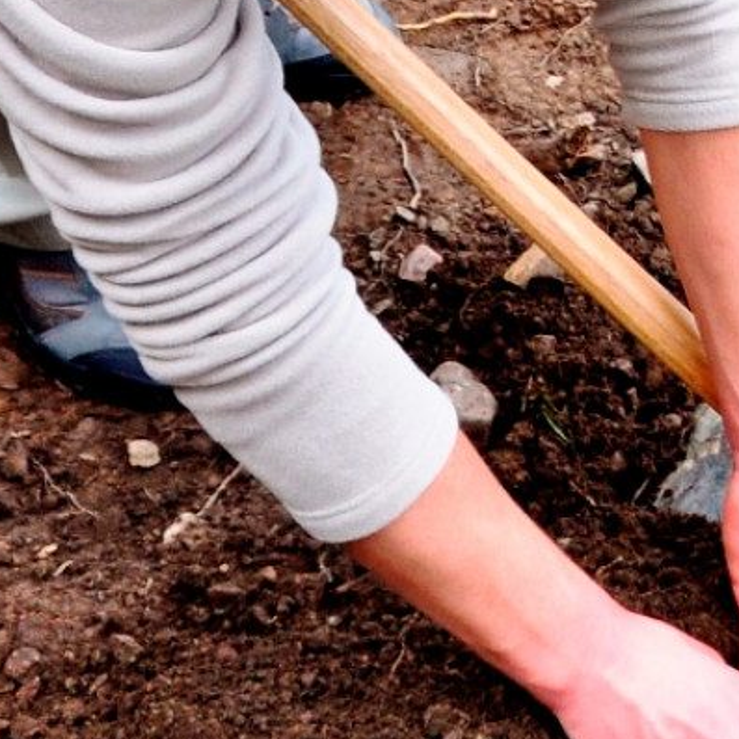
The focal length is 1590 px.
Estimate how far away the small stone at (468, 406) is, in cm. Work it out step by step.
Endpoints: (440, 363), (487, 438)
Real size ≈ 11.7 cm
Size in the image = √((487 − 440)² + (438 − 363)²) = 89 px
Depth = focal length × real size / size in the image = 1590 × 11.7 / 89 = 209.0 cm
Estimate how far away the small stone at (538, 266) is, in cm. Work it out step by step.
Endpoints: (530, 245), (567, 281)
Real size ≈ 7.4 cm
Size in the image = √((567 − 530)² + (281 − 245)²) = 52 px
Depth = focal length × real size / size in the image = 1590 × 7.4 / 52 = 226.3 cm
